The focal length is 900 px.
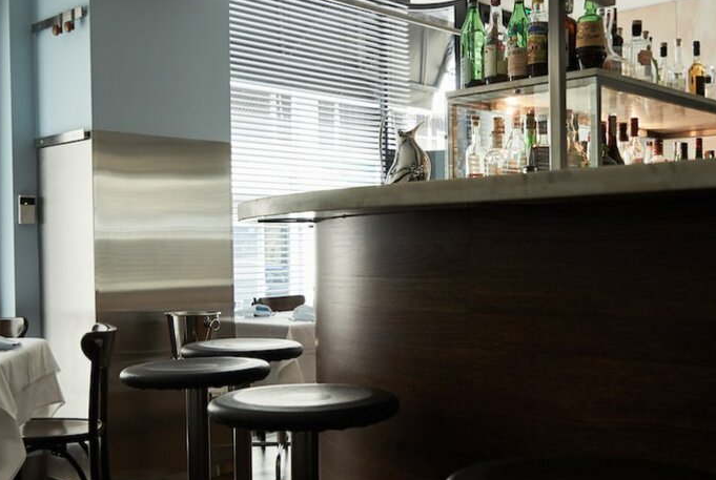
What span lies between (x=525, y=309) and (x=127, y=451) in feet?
11.0

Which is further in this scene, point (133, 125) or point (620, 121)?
point (133, 125)

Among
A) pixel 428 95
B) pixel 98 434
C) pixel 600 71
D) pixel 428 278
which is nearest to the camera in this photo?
pixel 428 278

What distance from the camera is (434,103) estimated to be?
7491mm

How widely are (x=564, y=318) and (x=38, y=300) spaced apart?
12.4 feet

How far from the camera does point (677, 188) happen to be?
3.92 ft

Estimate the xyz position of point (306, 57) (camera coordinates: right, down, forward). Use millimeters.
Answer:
(-376, -1334, 6521)

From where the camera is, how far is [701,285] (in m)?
1.35

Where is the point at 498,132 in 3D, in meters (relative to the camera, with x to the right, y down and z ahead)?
(0.50, -0.38, 3.16)

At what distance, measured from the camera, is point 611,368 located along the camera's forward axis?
1.47 meters

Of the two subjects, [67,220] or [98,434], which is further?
[67,220]

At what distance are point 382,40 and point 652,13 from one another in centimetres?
228

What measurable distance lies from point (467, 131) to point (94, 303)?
211 cm

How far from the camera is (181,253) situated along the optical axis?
4723 millimetres

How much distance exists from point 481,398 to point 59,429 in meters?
2.36

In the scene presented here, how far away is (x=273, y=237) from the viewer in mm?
6306

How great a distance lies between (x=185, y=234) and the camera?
15.6ft

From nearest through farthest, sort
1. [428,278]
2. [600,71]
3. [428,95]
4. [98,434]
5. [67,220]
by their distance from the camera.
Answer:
1. [428,278]
2. [600,71]
3. [98,434]
4. [67,220]
5. [428,95]

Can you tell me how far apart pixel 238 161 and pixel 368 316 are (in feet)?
14.0

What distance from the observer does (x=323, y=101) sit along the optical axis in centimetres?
668

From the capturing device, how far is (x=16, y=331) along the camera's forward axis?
4.22 m

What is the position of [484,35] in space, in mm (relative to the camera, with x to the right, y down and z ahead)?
(529, -859, 3739)

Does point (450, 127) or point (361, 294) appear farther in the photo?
point (450, 127)
